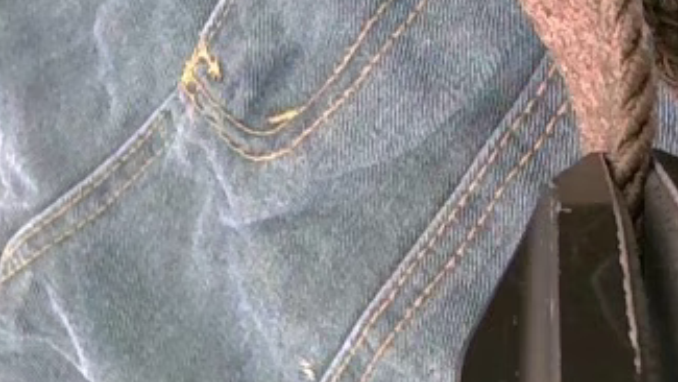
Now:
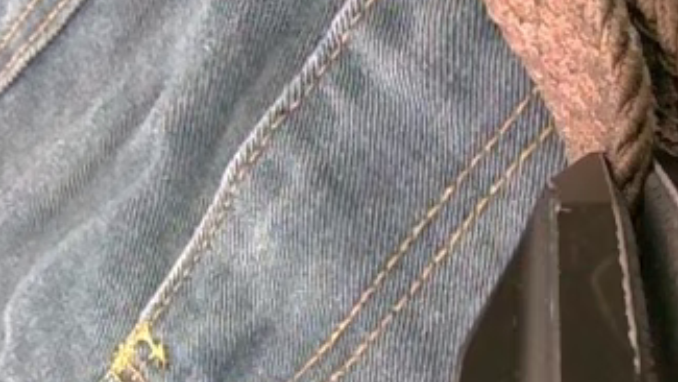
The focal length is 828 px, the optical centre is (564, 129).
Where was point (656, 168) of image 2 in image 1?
on the gripper
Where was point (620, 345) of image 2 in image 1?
on the gripper
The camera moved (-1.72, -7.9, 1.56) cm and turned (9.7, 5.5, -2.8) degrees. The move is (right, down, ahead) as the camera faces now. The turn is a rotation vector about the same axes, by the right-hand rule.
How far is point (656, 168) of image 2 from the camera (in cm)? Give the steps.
Match in image 1: it moves with the camera, so can't triangulate
Estimated depth ≈ 8.8 cm
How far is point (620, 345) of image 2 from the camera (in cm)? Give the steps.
Match in image 1: it moves with the camera, so can't triangulate
Estimated depth ≈ 6.3 cm
